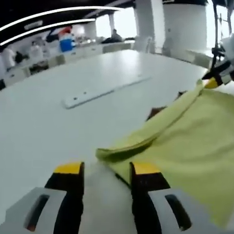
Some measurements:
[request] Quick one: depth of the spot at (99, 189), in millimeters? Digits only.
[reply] 114
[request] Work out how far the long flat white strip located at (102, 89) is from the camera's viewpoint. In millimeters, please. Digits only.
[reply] 307
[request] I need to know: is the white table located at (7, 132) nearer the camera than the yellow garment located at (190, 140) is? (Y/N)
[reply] N
